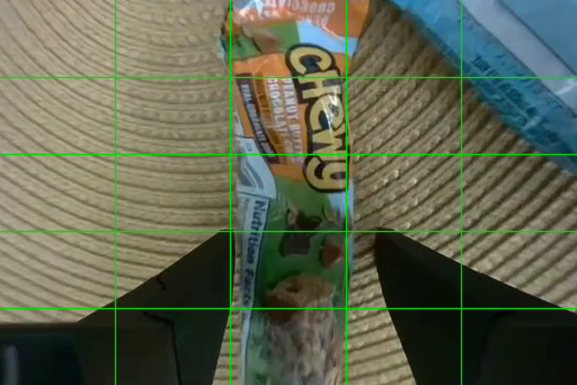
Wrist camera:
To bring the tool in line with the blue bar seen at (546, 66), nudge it right.
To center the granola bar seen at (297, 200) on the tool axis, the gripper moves one centimetre to the left and two centimetres up.
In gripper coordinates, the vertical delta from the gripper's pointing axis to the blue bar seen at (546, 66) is five centimetres up.
